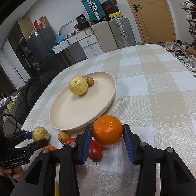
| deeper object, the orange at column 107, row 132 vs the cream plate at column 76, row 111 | The cream plate |
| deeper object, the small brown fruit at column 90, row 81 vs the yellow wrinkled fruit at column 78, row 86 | The small brown fruit |
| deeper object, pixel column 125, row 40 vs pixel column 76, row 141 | Pixel column 125, row 40 |
